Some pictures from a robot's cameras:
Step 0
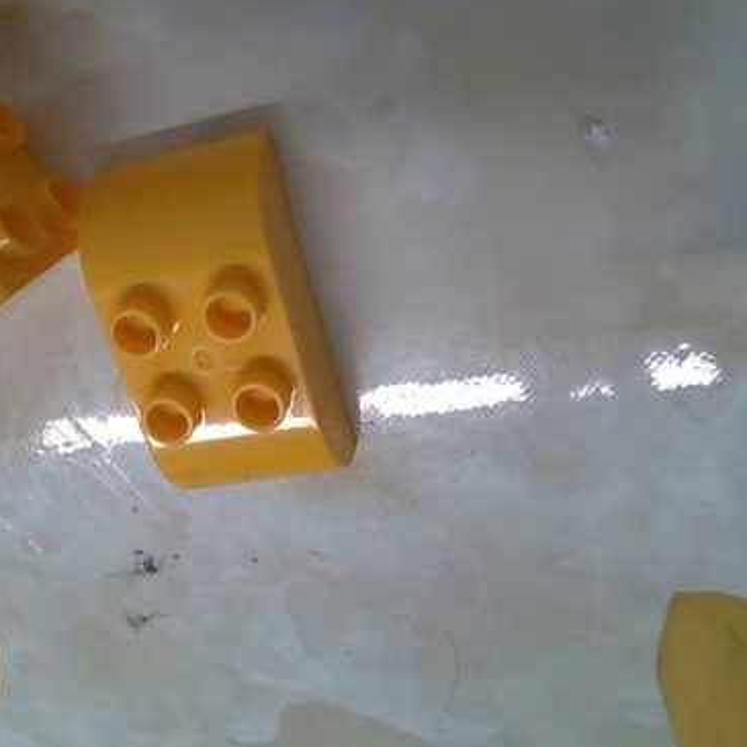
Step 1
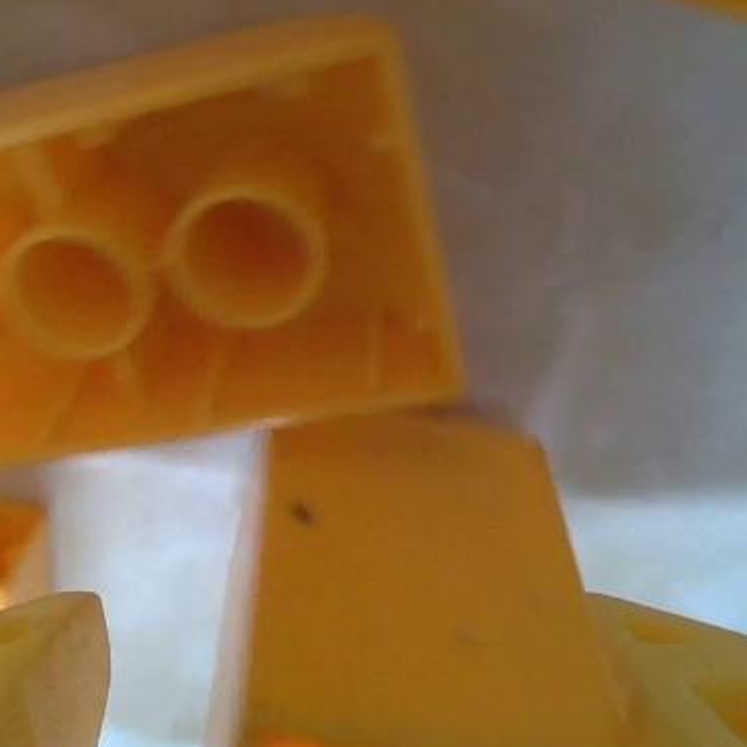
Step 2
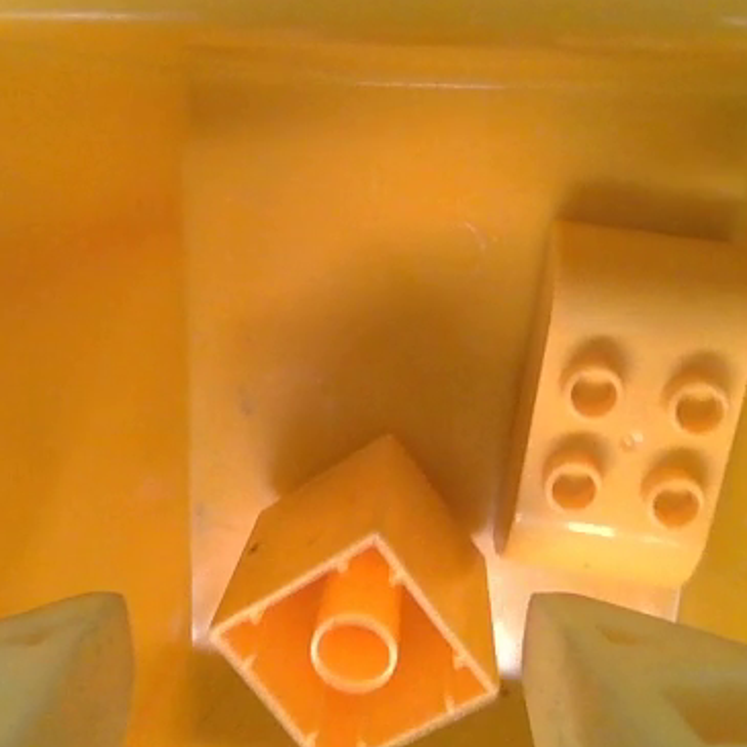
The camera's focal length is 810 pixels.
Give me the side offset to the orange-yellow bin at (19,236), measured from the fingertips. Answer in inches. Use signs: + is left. +1.4
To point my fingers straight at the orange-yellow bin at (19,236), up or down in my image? up
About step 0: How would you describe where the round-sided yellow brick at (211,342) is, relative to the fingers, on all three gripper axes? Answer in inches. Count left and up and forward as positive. [+0.7, +0.6, +1.8]
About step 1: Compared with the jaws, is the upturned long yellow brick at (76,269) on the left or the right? left
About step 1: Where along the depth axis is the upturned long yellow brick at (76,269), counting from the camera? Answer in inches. 3.0
